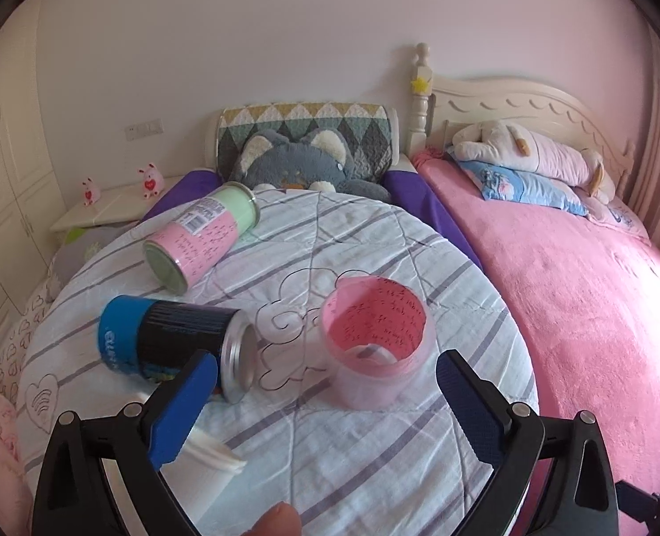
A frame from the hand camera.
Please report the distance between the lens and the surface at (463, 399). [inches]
The camera is 3 in from the surface at (463, 399).
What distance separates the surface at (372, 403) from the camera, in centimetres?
The depth is 17 cm.
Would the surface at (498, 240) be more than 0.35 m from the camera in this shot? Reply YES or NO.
YES
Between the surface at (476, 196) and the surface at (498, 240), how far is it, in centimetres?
That's roughly 26 cm.
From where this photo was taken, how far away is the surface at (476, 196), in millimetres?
801 mm.
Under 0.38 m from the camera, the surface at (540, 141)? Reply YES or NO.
NO
